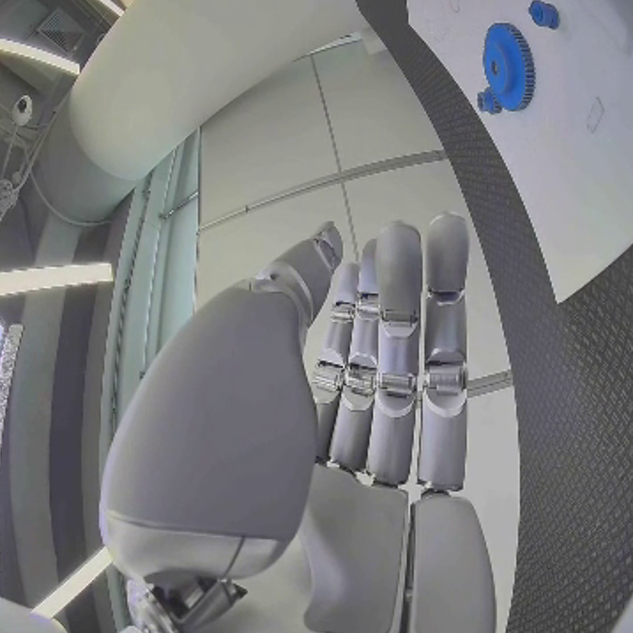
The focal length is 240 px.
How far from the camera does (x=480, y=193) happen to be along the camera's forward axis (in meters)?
0.282

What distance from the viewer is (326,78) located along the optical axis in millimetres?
1316

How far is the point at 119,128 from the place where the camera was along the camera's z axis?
3.254 ft

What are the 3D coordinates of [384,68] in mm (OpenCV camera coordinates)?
(479, -1261, 1220)

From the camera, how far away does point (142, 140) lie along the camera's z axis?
3.781 ft

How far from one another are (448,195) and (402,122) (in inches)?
16.61

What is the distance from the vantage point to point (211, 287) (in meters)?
1.351

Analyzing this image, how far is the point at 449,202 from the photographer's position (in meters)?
1.087

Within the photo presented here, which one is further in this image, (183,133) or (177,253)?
(177,253)

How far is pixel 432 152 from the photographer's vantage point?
1.127 m

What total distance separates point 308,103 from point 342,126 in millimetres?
291

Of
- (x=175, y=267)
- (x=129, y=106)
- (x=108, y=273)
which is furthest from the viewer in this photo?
(x=175, y=267)

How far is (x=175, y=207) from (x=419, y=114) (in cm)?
208.2

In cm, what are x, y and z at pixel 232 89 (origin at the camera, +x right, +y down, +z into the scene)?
(-45.4, -108.2, 112.3)

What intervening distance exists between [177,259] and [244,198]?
895mm

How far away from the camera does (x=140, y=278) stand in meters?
1.744

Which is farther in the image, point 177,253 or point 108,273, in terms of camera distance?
point 177,253

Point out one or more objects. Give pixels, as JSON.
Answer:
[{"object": "blue gear", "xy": [510, 66]}]
